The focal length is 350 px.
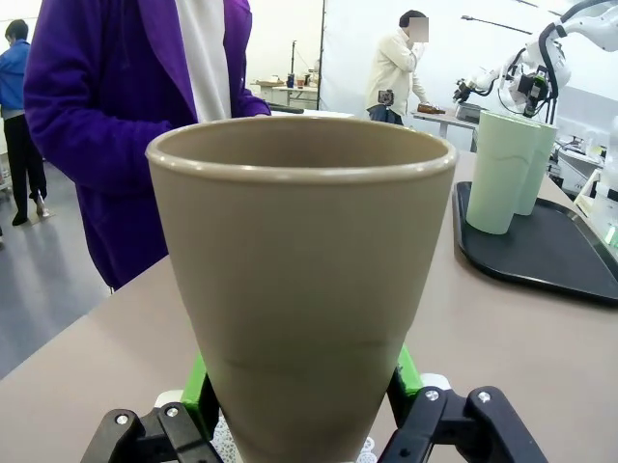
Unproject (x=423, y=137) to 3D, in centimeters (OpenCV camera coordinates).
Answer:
(3.4, -2.8, 9.3)

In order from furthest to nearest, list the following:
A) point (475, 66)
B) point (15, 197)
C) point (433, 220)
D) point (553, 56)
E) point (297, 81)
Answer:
1. point (297, 81)
2. point (475, 66)
3. point (15, 197)
4. point (553, 56)
5. point (433, 220)

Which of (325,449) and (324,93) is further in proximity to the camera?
(324,93)

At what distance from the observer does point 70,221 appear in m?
2.476

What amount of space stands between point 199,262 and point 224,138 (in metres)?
0.052

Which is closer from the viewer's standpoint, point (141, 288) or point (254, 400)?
point (254, 400)

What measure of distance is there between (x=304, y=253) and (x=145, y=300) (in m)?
0.273

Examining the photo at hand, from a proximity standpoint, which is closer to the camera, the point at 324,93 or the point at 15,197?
the point at 15,197

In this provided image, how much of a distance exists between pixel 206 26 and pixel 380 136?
0.580 meters

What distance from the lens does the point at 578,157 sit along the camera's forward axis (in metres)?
1.773

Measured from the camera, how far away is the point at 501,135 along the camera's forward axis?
37.6cm

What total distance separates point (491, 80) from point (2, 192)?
4.925 meters

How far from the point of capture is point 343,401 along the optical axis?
0.086m

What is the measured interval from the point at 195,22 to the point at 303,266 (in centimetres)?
60.3

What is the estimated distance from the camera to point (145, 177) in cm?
47.7

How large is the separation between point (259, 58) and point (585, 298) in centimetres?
474.7

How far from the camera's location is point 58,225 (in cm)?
241.7

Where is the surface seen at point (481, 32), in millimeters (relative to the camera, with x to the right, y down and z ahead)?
(1665, -1929, 2595)

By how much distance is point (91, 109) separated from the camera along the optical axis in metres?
0.444

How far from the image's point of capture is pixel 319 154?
4.56 inches

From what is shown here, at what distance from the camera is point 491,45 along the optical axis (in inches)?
102.42

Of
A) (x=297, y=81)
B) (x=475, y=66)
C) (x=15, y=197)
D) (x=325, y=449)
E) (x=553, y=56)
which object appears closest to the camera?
(x=325, y=449)

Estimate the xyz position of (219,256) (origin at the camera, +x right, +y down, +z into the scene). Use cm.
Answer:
(-1.5, 0.3, 6.2)
